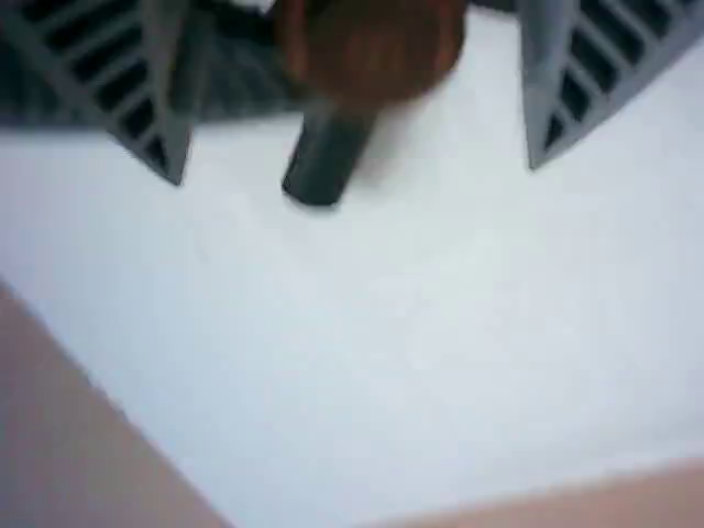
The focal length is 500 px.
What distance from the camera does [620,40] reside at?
0.098 meters

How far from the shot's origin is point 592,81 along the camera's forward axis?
105 mm

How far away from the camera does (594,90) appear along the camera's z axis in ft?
0.349

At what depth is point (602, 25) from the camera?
98 millimetres

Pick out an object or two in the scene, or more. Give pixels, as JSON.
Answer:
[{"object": "brown-headed bolt", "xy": [369, 45]}, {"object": "dark sleeve", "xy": [325, 165]}]
